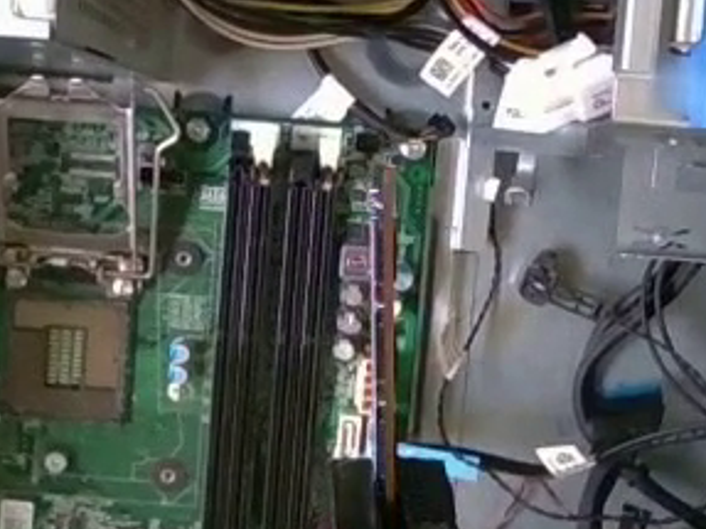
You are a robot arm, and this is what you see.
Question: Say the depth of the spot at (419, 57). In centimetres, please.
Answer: 33.4 centimetres

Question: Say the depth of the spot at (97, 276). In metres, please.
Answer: 0.321 metres

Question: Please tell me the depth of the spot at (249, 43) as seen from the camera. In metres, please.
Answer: 0.313 metres

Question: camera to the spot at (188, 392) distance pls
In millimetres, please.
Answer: 333 millimetres

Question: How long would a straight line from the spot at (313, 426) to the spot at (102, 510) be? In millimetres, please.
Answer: 79 millimetres

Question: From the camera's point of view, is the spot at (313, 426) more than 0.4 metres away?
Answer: no

